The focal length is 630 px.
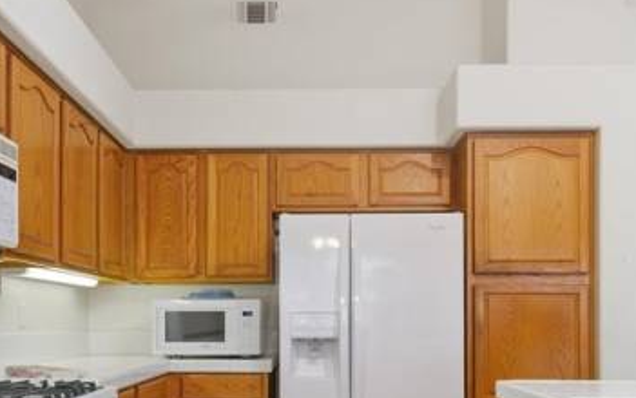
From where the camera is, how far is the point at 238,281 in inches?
138

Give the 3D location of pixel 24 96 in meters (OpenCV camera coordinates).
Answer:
(-1.05, -0.35, 2.31)

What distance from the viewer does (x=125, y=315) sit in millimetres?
3673

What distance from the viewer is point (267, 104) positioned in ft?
11.6

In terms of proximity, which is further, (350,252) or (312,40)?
(312,40)

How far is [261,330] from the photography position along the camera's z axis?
343cm

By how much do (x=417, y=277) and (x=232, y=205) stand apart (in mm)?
1114

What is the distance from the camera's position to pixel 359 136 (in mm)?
3525

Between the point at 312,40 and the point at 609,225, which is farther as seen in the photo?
the point at 312,40

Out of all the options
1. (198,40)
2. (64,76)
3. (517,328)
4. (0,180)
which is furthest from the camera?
(198,40)

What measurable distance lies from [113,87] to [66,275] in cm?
95

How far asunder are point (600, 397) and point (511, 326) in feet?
4.29

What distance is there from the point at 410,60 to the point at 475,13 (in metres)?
0.47

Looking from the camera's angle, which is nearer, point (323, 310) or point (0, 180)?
point (0, 180)

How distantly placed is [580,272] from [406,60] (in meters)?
1.62

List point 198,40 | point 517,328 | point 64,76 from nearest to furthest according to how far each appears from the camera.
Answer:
point 64,76
point 517,328
point 198,40

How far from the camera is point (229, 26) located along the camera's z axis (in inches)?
156

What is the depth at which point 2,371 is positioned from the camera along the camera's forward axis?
2453mm

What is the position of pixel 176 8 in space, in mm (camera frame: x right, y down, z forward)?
(-846, -1109, 3966)

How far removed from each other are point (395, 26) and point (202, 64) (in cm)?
117

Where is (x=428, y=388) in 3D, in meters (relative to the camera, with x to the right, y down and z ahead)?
(0.53, 0.91, 2.96)

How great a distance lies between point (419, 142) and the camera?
3515 millimetres

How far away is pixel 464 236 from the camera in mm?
3134
